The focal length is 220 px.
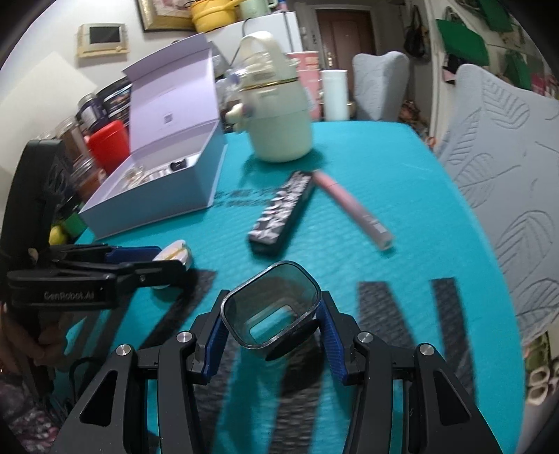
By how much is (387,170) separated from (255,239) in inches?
7.71

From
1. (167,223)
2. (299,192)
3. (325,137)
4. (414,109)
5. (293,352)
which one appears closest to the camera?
(293,352)

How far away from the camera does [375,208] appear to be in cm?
19.8

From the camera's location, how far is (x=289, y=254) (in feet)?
0.588

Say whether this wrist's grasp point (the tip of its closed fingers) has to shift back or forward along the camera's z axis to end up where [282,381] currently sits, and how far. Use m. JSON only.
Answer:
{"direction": "back", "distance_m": 0.020}

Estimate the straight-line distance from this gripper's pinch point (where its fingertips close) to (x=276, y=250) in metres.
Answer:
0.055

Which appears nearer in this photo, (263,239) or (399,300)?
(399,300)

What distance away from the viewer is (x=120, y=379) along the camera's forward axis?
0.151ft

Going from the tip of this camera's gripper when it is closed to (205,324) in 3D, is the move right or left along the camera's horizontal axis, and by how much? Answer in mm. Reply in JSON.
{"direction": "left", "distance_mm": 31}

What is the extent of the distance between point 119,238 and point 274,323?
0.257 metres

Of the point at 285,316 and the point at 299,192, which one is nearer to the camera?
the point at 285,316

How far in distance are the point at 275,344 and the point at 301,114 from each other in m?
0.263

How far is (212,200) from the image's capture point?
0.260m

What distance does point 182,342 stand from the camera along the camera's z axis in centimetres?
7.1

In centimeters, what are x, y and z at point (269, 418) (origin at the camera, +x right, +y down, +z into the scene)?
(-0.3, 10.5, 9.3)

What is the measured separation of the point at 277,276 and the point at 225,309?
0.107 feet

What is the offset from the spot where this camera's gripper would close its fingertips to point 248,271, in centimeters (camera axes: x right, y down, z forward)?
(-2.3, -0.9, 4.5)

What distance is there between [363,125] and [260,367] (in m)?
0.420

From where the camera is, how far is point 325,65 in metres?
2.565

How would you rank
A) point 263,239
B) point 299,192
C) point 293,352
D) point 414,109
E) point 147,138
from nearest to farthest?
point 293,352 → point 263,239 → point 299,192 → point 147,138 → point 414,109

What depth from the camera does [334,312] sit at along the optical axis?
0.094m

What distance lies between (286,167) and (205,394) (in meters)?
0.276

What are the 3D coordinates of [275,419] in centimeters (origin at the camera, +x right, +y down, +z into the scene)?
(0.0, 10.5, 9.2)

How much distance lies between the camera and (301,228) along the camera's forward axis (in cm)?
19.8

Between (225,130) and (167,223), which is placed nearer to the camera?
(167,223)

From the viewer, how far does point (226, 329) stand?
0.101 meters

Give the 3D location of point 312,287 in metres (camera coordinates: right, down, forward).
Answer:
(0.019, 0.025, 0.108)
